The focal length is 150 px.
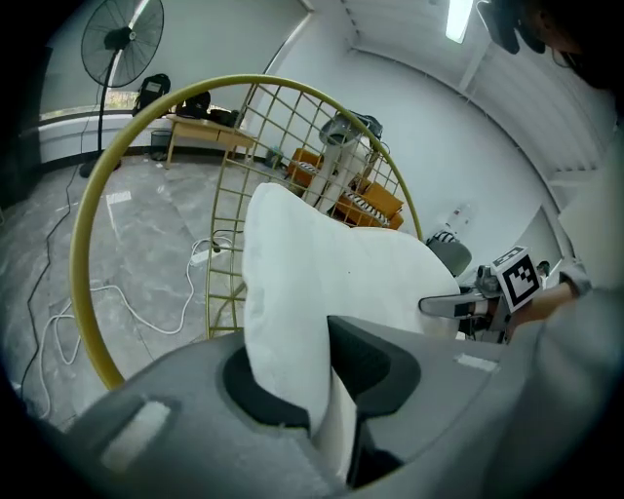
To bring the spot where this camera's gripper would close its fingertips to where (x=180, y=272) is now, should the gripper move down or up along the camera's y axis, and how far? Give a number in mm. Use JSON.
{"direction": "down", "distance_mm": 60}

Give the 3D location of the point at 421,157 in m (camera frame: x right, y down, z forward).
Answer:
(1.578, -1.340, 1.706)

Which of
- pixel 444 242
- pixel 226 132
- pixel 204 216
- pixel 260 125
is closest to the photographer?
pixel 204 216

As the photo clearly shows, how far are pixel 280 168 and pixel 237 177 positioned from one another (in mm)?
1334

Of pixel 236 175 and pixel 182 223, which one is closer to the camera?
pixel 182 223

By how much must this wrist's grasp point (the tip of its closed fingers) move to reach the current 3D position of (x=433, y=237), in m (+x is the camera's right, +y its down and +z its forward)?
(1.362, -0.170, 1.334)

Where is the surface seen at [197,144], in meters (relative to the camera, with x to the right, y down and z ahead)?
(-1.419, -1.238, 1.272)

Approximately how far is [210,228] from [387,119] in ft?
8.982

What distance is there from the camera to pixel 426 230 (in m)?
1.990

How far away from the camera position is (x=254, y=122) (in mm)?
1617

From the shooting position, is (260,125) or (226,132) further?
(260,125)

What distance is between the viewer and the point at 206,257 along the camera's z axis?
0.618m

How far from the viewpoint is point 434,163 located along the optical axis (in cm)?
164.3

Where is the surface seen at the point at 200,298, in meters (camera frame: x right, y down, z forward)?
(-0.482, 0.216, 0.508)

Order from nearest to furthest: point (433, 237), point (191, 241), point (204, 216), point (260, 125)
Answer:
point (191, 241) → point (204, 216) → point (433, 237) → point (260, 125)

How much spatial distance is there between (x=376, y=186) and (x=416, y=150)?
867 millimetres

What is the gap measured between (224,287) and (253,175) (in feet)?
5.106

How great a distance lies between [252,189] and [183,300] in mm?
1250

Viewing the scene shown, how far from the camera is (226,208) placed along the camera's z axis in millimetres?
1006

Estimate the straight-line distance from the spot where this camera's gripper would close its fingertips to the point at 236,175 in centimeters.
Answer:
180.8

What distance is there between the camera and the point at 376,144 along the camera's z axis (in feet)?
0.948

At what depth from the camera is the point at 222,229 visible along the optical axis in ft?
2.723

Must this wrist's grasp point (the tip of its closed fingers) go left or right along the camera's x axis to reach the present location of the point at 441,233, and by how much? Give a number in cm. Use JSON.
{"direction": "right", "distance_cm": 137.7}

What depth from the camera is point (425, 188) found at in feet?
6.008

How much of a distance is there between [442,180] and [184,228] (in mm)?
2936

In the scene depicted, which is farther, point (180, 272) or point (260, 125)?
point (260, 125)

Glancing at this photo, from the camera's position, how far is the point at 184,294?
0.477m
